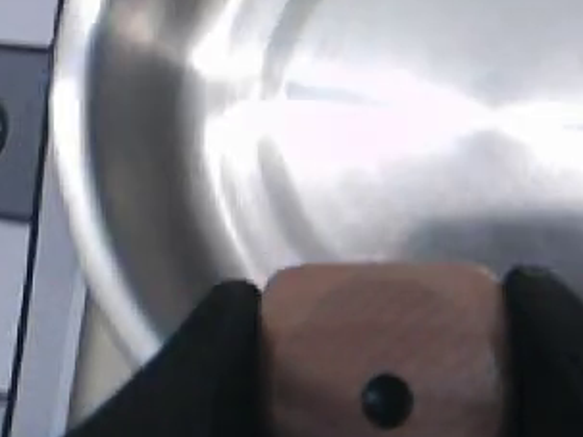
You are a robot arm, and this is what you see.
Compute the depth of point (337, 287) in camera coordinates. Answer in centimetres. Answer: Estimated at 10.6 cm.
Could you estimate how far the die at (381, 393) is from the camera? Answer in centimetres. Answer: Somewhere near 10.5 cm.
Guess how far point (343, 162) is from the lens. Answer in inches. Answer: 9.0 in from the camera.
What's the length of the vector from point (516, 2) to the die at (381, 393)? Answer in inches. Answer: approx 5.5 in
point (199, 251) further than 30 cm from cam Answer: No.
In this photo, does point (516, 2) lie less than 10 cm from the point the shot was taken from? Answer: No.
